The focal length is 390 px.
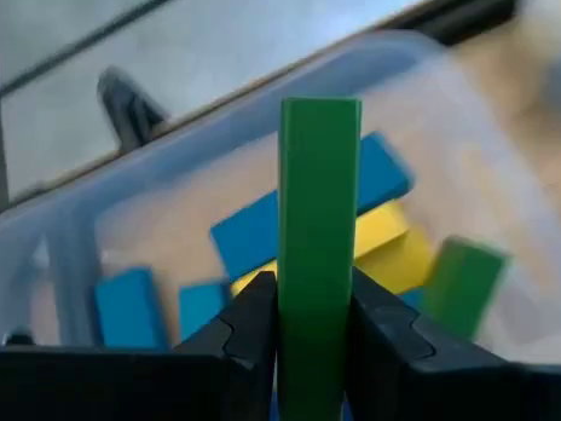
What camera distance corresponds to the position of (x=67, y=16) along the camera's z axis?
1.598 metres

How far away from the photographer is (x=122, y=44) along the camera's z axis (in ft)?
4.806

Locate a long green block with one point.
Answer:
(321, 225)

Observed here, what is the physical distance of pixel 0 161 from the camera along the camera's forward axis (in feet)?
4.757

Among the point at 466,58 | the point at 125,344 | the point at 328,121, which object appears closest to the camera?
the point at 328,121

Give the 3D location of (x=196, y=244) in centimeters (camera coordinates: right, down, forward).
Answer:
(-4.8, 2.0, 22.0)

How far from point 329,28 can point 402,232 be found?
125.6 cm

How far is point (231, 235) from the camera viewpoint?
0.183 metres

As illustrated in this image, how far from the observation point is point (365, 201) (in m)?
0.168

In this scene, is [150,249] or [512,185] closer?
[512,185]

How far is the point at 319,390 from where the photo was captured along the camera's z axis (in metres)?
0.079

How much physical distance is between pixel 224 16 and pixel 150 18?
0.314m

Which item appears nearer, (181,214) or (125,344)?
(125,344)

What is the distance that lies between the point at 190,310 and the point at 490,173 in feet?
0.526

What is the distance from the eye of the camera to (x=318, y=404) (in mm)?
80

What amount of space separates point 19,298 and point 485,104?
9.82 inches

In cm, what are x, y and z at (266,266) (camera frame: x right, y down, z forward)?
(-0.7, 2.5, 17.3)

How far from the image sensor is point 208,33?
1374 millimetres
